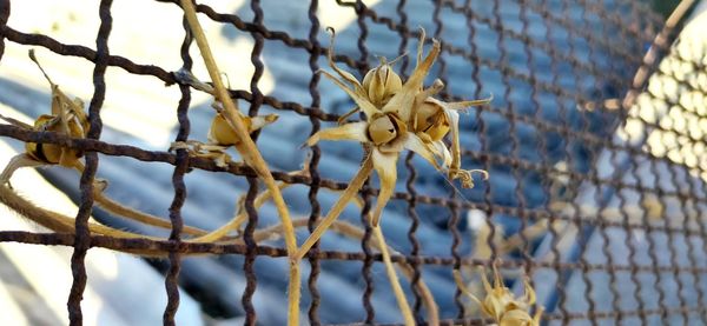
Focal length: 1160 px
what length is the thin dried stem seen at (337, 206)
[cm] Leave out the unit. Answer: 3.3
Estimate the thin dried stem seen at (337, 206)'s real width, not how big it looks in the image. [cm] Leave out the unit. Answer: 0.3
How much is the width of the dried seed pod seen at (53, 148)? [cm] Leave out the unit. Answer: 1.7
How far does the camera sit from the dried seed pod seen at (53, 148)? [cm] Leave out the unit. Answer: 31.5
